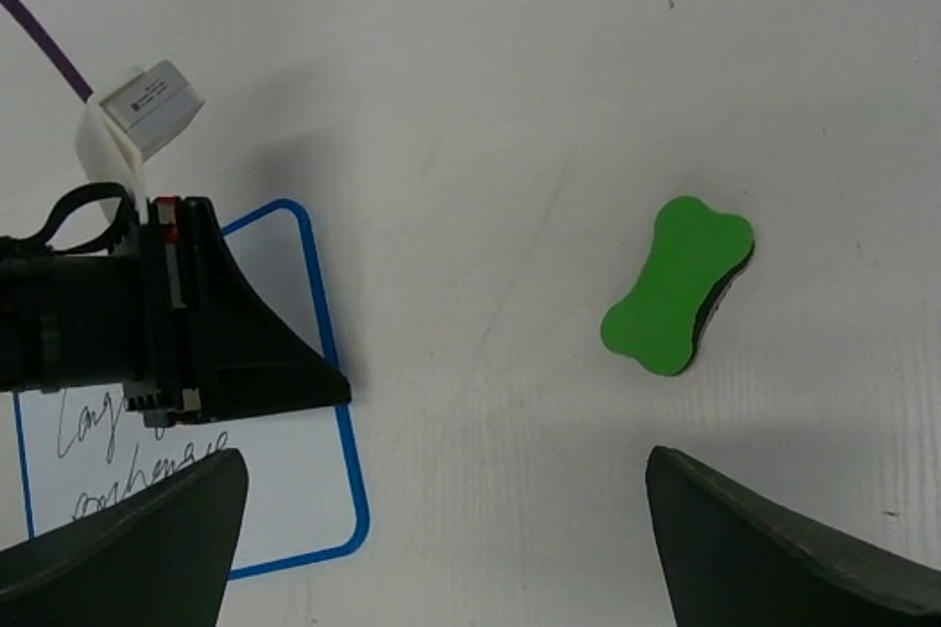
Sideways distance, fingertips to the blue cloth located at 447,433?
I can't answer that: there isn't a blue cloth in the photo.

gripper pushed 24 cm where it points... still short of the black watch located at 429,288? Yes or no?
I can't see the black watch here.

Locate the green bone-shaped eraser and estimate the distance from the camera (centimeters).
676,285, 28.8 cm

